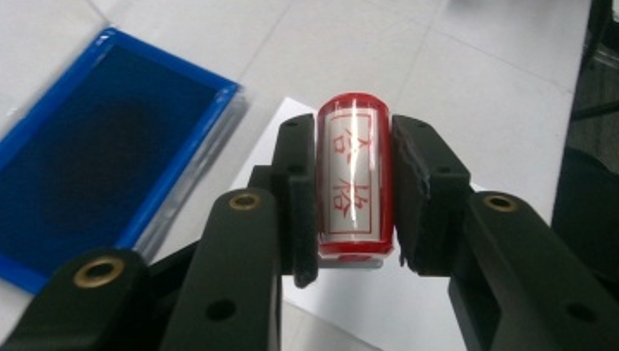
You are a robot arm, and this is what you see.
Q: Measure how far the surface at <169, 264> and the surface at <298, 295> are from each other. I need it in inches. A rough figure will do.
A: 4
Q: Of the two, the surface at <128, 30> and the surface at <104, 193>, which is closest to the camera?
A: surface at <104, 193>
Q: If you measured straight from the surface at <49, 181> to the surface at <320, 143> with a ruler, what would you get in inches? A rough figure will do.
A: 6
